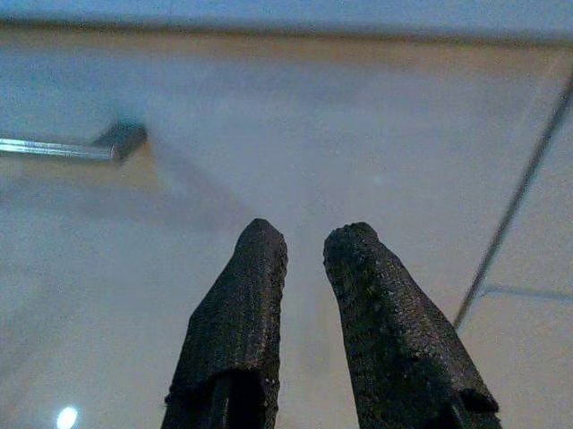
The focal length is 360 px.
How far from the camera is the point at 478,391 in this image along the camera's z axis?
5.6 cm

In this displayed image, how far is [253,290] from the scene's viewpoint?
69mm

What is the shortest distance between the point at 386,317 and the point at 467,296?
0.636ft

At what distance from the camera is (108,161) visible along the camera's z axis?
0.607 feet

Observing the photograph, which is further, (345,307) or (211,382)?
(345,307)

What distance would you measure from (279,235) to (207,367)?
0.046 m

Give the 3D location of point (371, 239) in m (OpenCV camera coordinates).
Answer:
(0.020, 0.007, 0.087)

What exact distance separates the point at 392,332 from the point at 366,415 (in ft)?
0.058

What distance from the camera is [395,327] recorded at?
2.44 inches

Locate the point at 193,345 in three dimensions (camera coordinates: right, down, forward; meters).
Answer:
(-0.016, 0.024, 0.063)

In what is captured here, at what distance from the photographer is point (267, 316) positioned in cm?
6.6

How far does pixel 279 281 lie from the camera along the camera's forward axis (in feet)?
0.269

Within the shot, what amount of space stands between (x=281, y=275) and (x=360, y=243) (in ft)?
0.067

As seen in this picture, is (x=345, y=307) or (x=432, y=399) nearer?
(x=432, y=399)

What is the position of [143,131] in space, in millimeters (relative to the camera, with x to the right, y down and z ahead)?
(-76, -42, 191)

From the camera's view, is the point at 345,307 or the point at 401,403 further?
the point at 345,307

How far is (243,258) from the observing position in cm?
7.9

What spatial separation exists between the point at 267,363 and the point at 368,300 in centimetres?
2.4

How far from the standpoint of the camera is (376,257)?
78 mm

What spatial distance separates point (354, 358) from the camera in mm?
75
